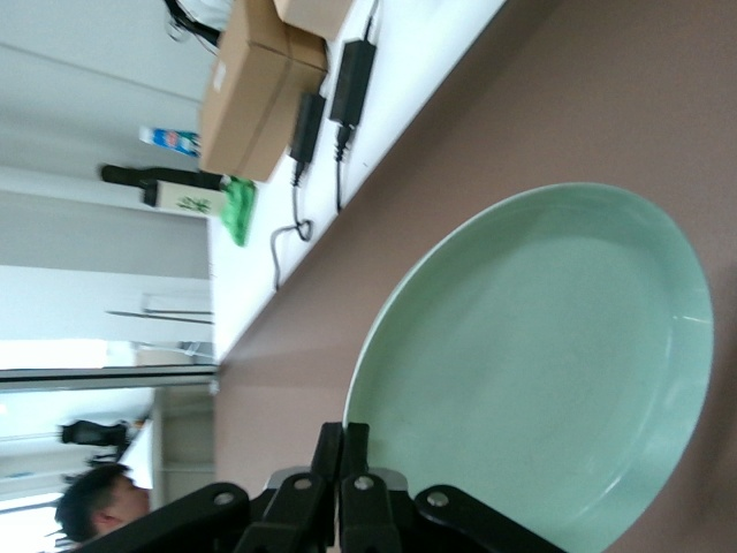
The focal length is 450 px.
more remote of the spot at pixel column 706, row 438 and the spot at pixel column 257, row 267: The spot at pixel column 257, row 267.
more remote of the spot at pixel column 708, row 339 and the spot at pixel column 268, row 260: The spot at pixel column 268, row 260.
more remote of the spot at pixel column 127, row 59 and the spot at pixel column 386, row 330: The spot at pixel column 127, row 59.
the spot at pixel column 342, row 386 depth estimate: 57 cm.
